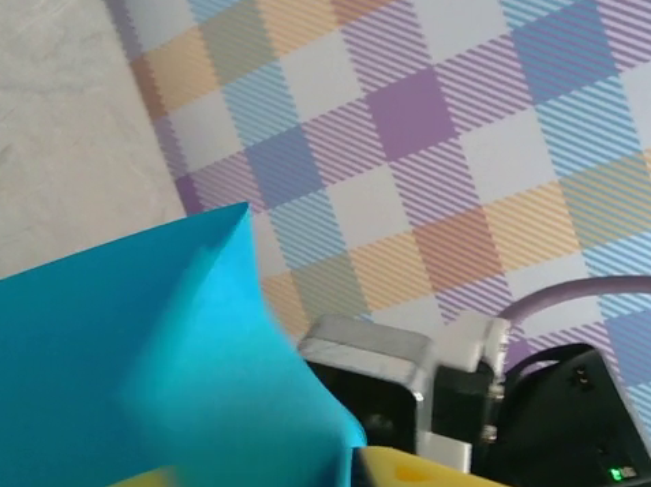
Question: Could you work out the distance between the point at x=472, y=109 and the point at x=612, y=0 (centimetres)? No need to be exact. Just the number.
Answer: 17

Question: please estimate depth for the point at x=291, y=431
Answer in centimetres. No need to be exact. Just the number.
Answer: 9

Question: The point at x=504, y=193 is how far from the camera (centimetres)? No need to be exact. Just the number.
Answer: 66

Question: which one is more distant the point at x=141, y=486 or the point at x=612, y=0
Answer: point at x=612, y=0

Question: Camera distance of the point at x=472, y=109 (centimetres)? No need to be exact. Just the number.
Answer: 65

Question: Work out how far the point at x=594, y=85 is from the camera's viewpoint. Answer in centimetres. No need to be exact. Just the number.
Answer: 62

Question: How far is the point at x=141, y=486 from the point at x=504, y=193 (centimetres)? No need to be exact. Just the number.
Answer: 64

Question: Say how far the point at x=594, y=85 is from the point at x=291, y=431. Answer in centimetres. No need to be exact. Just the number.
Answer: 64

